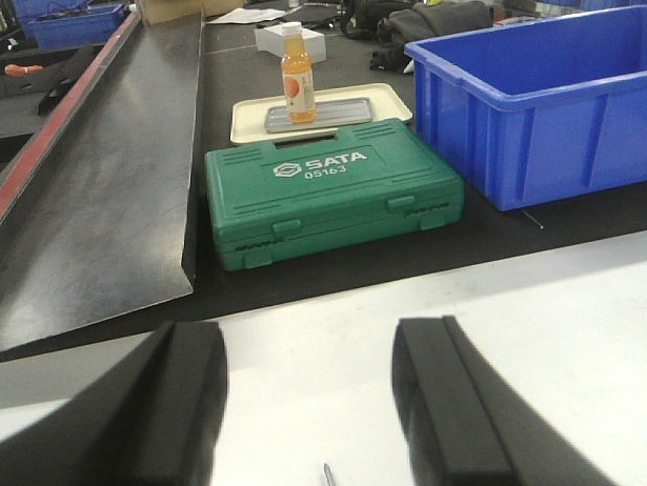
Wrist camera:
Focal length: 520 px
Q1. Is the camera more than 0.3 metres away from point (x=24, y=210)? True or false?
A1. True.

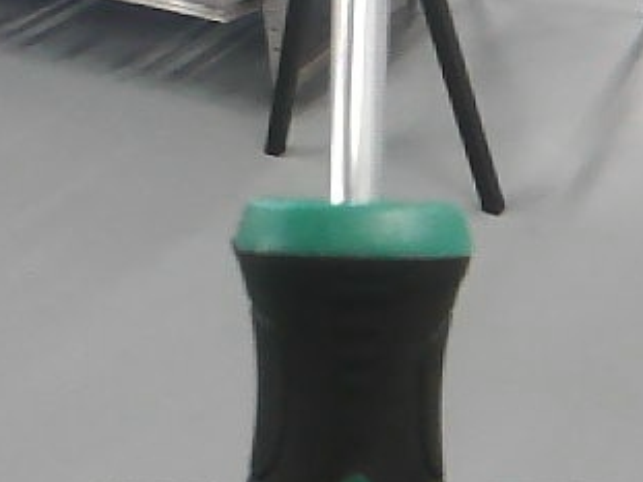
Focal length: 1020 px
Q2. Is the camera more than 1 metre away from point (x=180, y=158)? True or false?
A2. True.

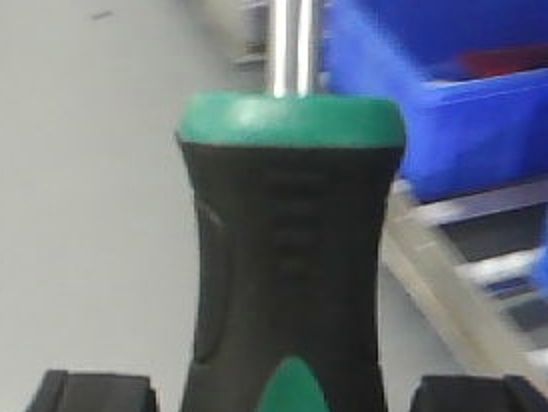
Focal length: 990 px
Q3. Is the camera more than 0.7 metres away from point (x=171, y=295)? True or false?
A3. True.

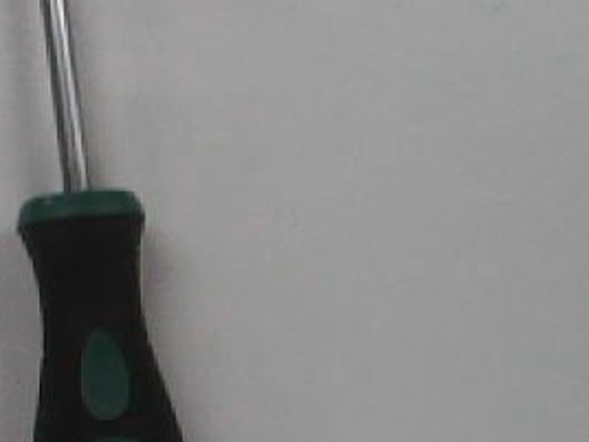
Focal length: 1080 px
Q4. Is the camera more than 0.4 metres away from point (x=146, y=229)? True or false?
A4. False.

